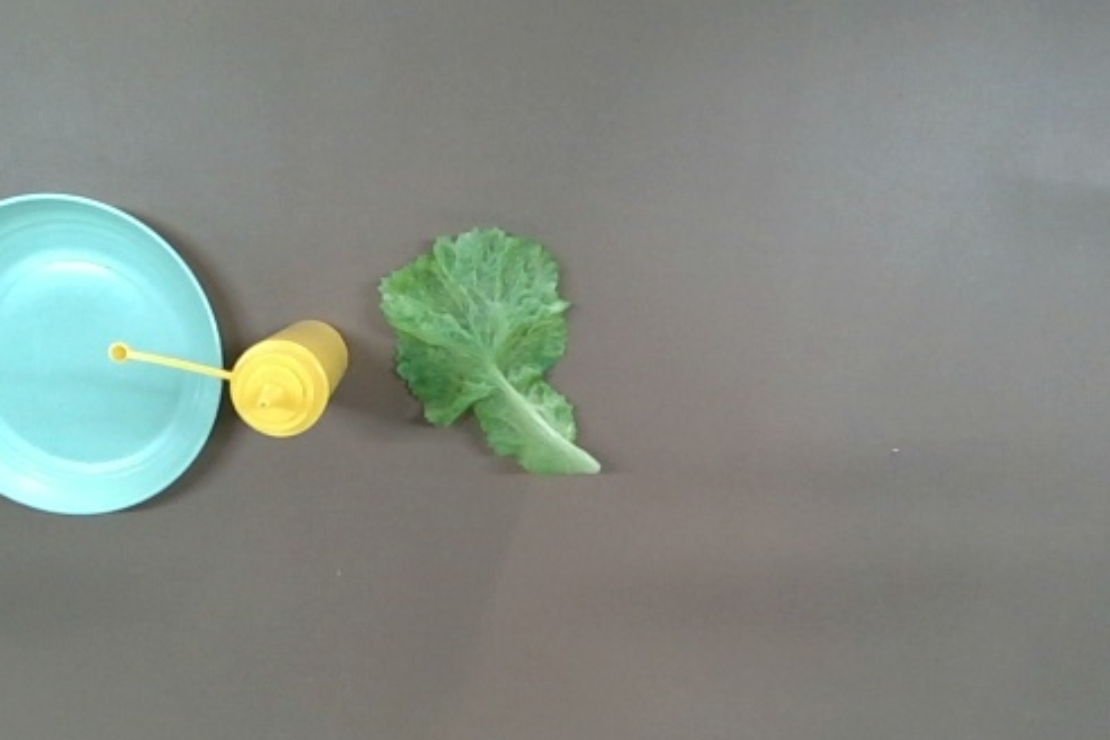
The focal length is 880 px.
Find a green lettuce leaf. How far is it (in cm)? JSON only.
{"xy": [474, 307], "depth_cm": 53.9}
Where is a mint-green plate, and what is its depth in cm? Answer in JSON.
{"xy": [23, 298], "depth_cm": 55.0}
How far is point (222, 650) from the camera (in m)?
0.611
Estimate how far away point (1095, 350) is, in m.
0.561
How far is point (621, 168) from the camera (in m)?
0.537
